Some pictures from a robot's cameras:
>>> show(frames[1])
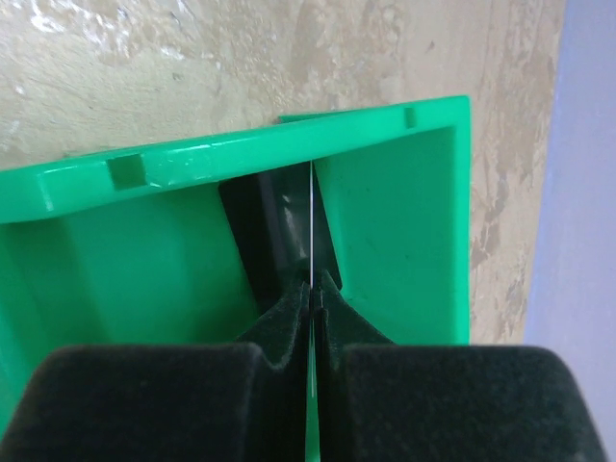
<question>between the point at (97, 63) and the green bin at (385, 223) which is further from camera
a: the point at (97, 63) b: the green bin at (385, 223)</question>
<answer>b</answer>
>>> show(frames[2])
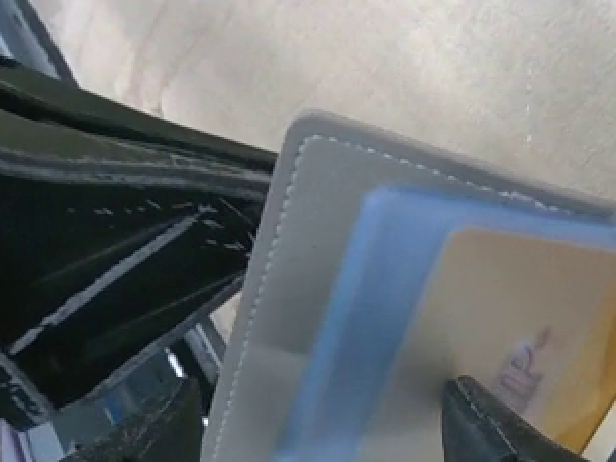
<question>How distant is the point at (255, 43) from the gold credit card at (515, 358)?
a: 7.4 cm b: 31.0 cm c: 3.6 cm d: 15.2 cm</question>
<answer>d</answer>
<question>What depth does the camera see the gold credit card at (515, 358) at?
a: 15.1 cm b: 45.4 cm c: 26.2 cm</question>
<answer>a</answer>
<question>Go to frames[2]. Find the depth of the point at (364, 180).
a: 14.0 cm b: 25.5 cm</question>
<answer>a</answer>
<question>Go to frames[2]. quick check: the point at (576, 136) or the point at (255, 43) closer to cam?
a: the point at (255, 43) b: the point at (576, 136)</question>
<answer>b</answer>
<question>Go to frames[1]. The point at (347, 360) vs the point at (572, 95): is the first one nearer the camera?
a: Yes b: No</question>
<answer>a</answer>
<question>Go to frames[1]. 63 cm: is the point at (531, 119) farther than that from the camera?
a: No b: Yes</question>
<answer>a</answer>
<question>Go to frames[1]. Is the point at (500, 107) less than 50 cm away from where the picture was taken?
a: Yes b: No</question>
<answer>a</answer>
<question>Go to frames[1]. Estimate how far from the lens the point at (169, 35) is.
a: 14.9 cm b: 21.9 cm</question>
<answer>a</answer>
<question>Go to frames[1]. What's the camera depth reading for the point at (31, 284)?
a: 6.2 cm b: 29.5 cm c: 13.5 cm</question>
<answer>c</answer>
